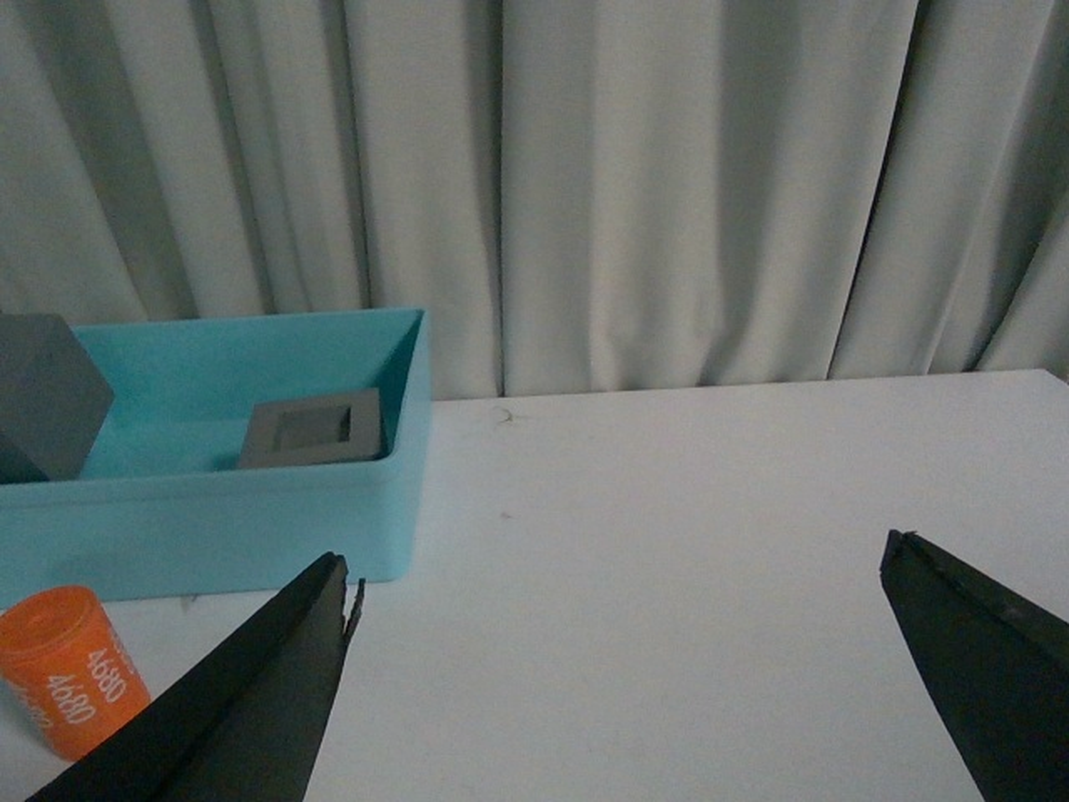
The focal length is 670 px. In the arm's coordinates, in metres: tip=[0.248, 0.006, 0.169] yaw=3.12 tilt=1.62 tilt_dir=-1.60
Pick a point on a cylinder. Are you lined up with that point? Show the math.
Cylinder: at (65, 670)
Going straight down, the gripper lands: below the picture
Error right in the picture: about -0.236 m
Error up in the picture: about 0.141 m
Picture right, in the arm's axes = (cos(yaw), sin(yaw)) = (cos(3.12), sin(3.12)) = (-1.000, 0.022)
Picture up, in the arm's axes = (-sin(yaw), cos(yaw)) = (-0.022, -1.000)
Move = error right * picture right + error up * picture up = -0.236 * (-1.000, 0.022) + 0.141 * (-0.022, -1.000) = (0.233, -0.146) m
New position = tip + move = (0.248, 0.006) + (0.233, -0.146) = (0.481, -0.140) m
Distance to move = sqrt(0.233^2 + (-0.146)^2) = 0.275 m
Lined up (within 0.02 m)? 0.275 >= 0.02, so no
